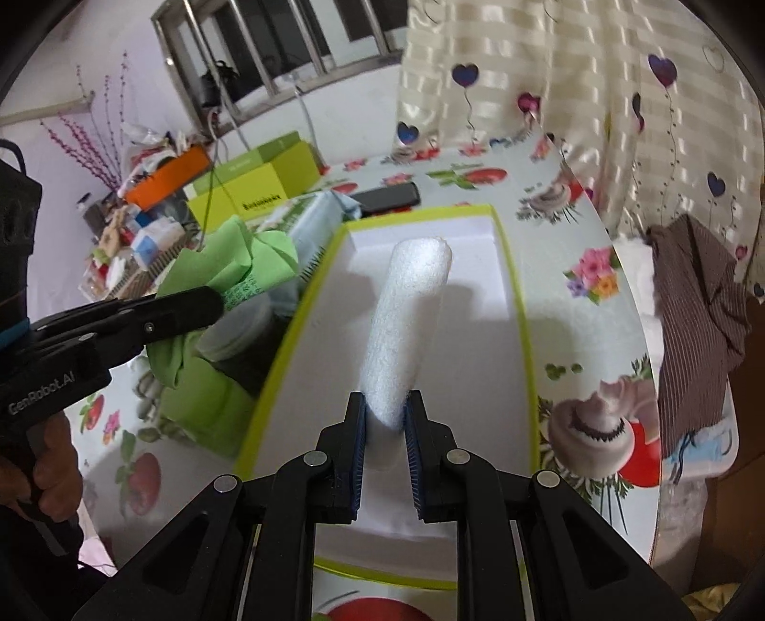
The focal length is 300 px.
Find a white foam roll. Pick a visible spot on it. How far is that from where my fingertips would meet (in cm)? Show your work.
Where the fingertips would meet: pixel (384, 405), depth ≈ 12.9 cm
White foam roll: pixel (407, 325), depth ≈ 11.2 cm
Forward = object depth - fingertip depth = 11.2 - 12.9 = -1.7 cm
Right of the fingertips ≈ 0.9 cm
Down from the fingertips ≈ -3.6 cm
Straight-line distance = sqrt(forward^2 + right^2 + down^2) = sqrt((-1.7)^2 + 0.9^2 + (-3.6)^2) = 4.1 cm
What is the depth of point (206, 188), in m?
0.480
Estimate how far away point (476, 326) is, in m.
0.201
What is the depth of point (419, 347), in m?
0.113
